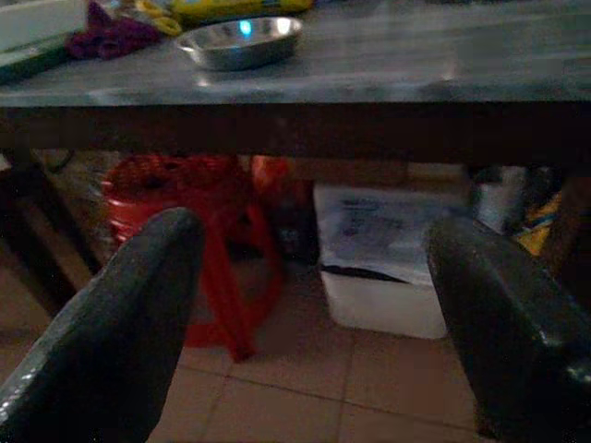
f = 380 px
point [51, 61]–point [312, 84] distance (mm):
450
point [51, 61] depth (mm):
566
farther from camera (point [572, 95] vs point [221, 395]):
point [221, 395]
